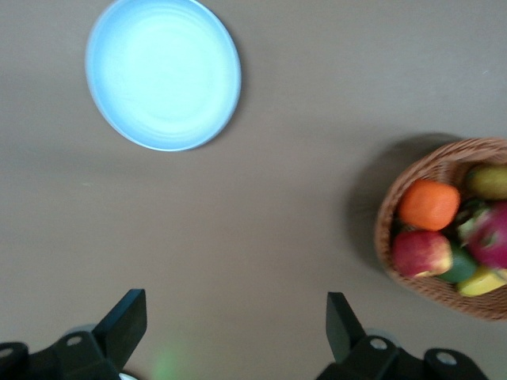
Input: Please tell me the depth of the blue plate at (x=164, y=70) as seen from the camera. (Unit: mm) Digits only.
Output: 416
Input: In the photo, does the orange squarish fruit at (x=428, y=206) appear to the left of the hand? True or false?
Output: False
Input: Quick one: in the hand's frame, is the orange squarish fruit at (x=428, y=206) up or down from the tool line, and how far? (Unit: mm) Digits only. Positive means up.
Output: +24
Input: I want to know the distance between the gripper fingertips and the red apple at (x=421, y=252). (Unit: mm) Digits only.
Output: 330
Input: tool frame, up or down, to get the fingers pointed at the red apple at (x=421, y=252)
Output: down
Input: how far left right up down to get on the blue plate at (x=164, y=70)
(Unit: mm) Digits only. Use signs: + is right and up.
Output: -115, +206
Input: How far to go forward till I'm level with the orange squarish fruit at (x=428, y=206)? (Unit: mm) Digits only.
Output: 241
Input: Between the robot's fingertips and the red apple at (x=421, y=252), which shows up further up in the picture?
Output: The red apple at (x=421, y=252)
